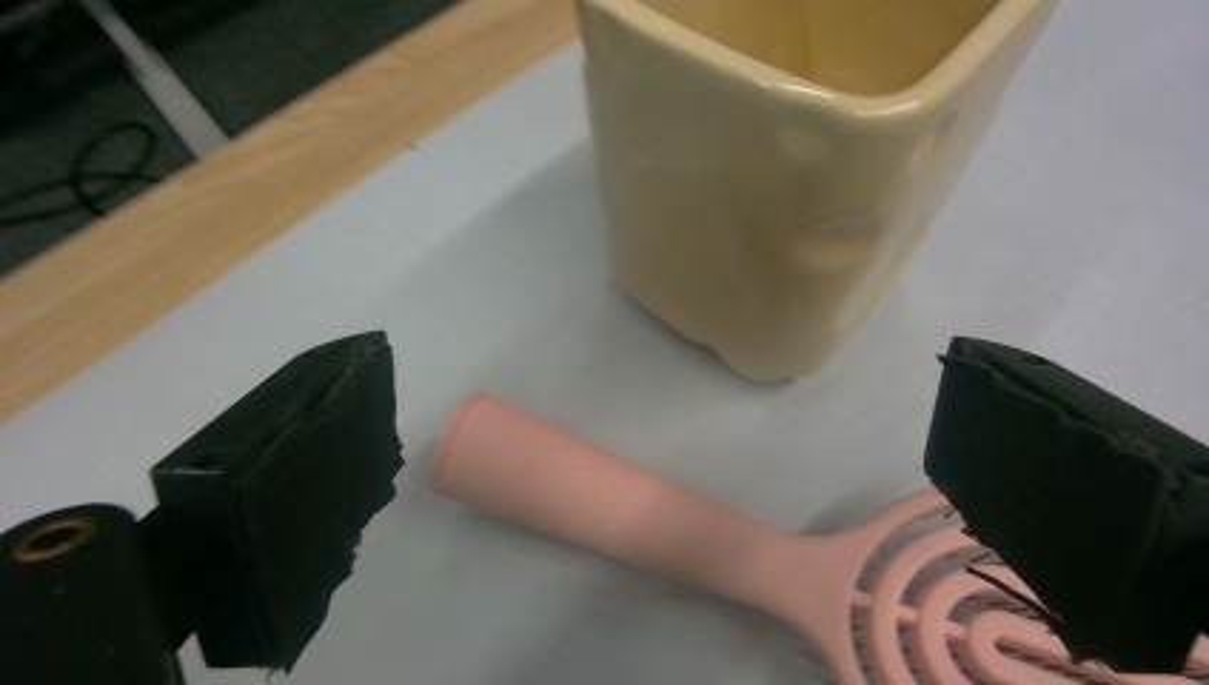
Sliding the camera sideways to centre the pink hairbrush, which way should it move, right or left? right
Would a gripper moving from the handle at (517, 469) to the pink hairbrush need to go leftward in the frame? no
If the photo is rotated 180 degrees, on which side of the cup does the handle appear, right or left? right
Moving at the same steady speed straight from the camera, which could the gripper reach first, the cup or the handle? the cup
